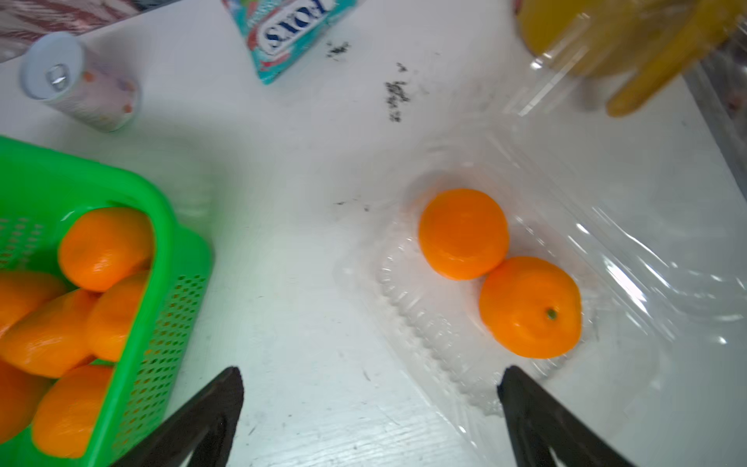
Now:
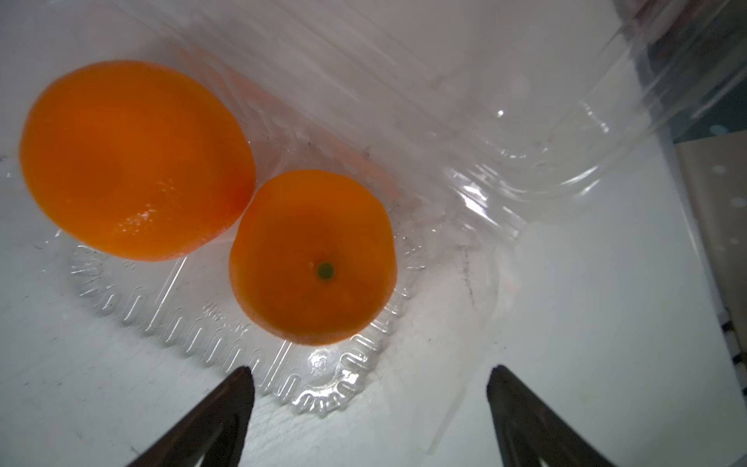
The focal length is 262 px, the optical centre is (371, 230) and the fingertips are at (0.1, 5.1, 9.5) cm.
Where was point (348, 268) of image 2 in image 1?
[562, 318]
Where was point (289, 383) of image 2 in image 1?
[473, 380]
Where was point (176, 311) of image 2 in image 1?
[420, 307]
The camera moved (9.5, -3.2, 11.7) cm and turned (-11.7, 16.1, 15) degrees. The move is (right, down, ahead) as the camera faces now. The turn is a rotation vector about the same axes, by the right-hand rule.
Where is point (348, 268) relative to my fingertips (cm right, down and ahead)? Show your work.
Same point in image 1: (562, 318)
Lens distortion: small
Corrected for the turn = (562, 318) rotated by (11.7, -16.1, -15) degrees = (470, 219)
Parallax in x = 470 - 348 = 122 px
Pixels from centre = 470 - 371 = 99 px
Depth = (focal length · move right - pixels from centre · move ahead) / parallax = (262 · 9.5 - 99 · 11.7) / 122 = (2489 - 1158.3) / 122 = 1330.7 / 122 = 10.9 cm
Right of the camera = (x - centre x) · depth / focal length = (348 - 371) · 10.9 / 262 = -1.0 cm
Down from the camera = (y - centre y) · depth / focal length = (268 - 230) · 10.9 / 262 = 1.6 cm
Offset = (right, down, depth) - fingertips = (-1.0, 1.6, 10.9) - (0.1, 5.1, 9.5) = (-1.1, -3.5, 1.4) cm
Between the fingers? no
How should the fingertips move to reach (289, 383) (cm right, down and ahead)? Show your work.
Same point in image 1: (473, 380)
Lens distortion: small
Corrected for the turn = (473, 380) rotated by (11.7, -16.1, -15) degrees = (414, 290)
Parallax in x = 414 - 289 = 125 px
Pixels from centre = 414 - 371 = 43 px
Depth = (focal length · move right - pixels from centre · move ahead) / parallax = (262 · 9.5 - 43 · 11.7) / 125 = (2489 - 503.1) / 125 = 1985.9 / 125 = 15.9 cm
Right of the camera ≈ -5.0 cm
Down from the camera ≈ 8.7 cm
Offset = (right, down, depth) - fingertips = (-5.0, 8.7, 15.9) - (0.1, 5.1, 9.5) = (-5.1, 3.6, 6.4) cm
Between the fingers? no
